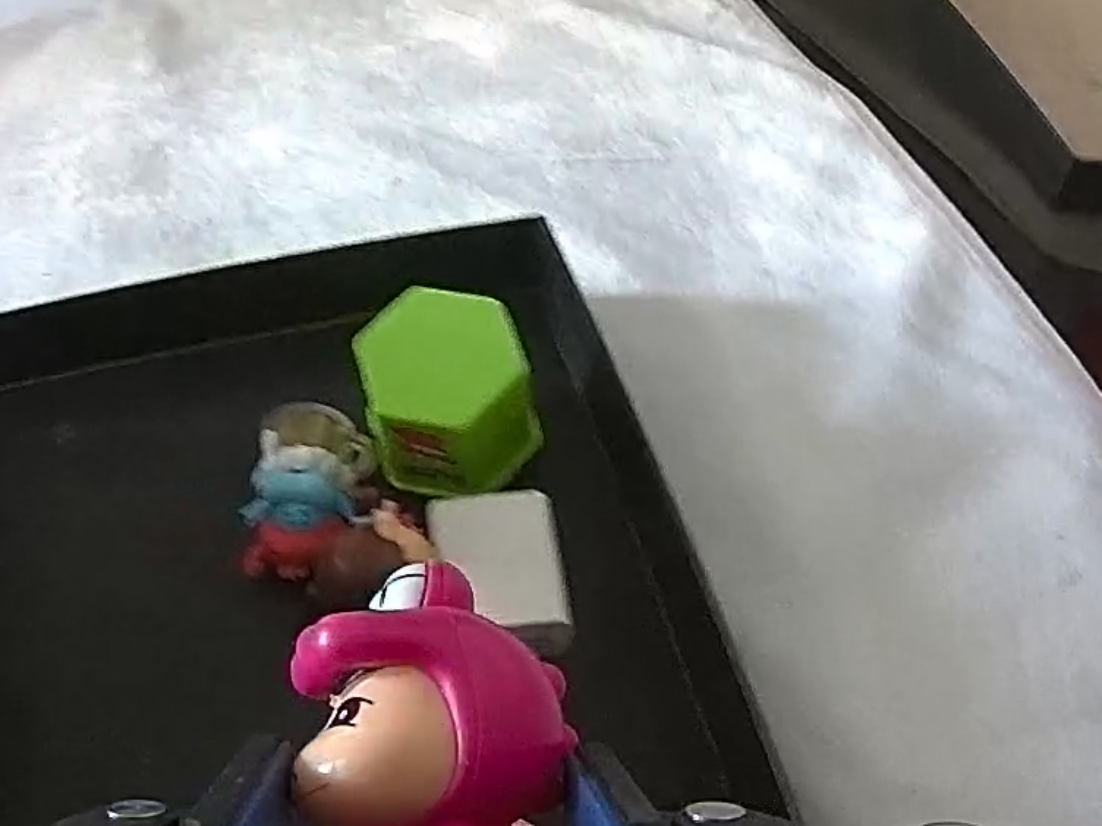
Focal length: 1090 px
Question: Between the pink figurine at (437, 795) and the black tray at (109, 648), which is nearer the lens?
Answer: The pink figurine.

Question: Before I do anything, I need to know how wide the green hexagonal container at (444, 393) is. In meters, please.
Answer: 0.048 m.

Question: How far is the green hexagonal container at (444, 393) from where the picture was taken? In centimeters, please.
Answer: 30.9 cm.

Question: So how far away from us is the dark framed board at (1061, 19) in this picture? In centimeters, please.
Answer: 53.6 cm.

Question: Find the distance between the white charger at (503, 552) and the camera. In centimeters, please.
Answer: 30.9 cm.

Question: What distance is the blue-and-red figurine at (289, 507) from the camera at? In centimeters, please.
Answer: 32.2 cm.

